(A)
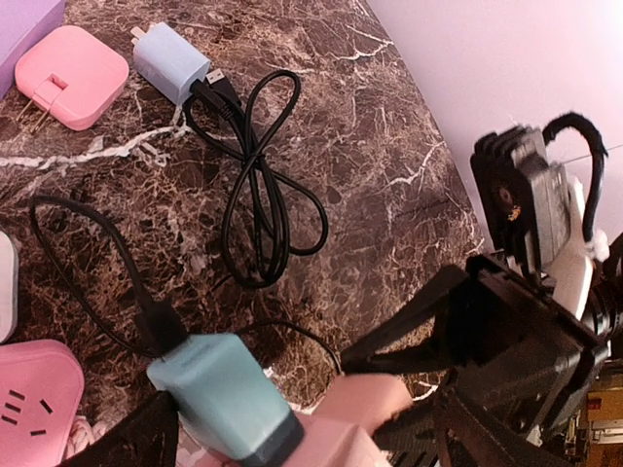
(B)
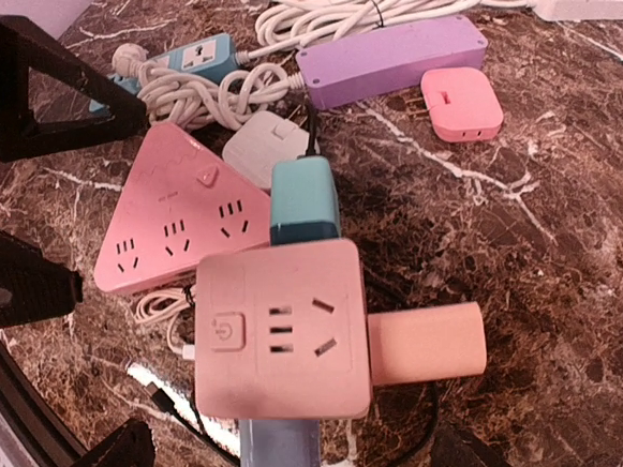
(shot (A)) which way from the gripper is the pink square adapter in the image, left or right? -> left
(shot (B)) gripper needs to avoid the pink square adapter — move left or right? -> left
